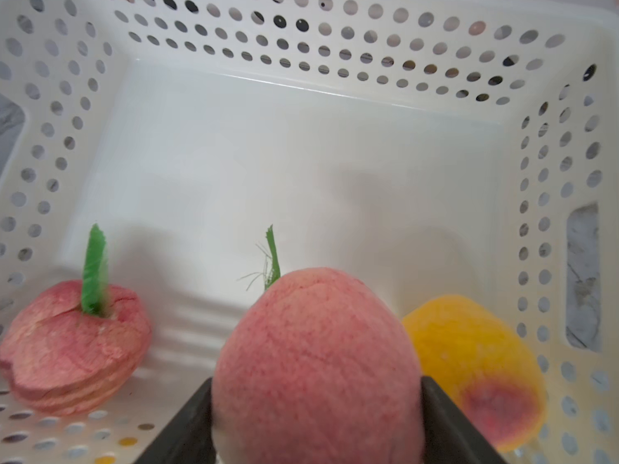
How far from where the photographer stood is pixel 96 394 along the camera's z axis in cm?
14.7

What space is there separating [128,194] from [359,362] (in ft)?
0.676

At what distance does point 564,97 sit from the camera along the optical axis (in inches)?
6.57

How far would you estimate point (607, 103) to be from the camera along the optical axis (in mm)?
142

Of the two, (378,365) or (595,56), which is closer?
(378,365)

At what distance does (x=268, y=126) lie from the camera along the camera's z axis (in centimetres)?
21.5

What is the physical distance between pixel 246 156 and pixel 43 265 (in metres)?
0.148

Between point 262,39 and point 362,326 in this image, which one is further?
point 262,39

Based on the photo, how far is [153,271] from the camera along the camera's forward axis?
19.7 centimetres

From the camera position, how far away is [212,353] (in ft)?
0.606

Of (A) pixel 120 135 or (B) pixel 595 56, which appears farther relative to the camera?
(A) pixel 120 135

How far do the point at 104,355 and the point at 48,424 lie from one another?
4.8 centimetres

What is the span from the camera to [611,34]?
13.8cm

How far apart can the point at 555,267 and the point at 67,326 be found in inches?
10.47

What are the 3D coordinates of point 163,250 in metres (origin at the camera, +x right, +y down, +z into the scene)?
(-0.102, 0.012, 0.200)

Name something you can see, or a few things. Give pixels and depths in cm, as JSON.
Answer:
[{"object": "yellow peach", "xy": [474, 352], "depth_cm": 12.3}, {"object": "white basket", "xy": [230, 35], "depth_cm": 18.7}]

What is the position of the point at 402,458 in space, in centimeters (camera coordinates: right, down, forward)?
(2.3, 5.3, 6.8)

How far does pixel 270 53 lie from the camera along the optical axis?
194mm
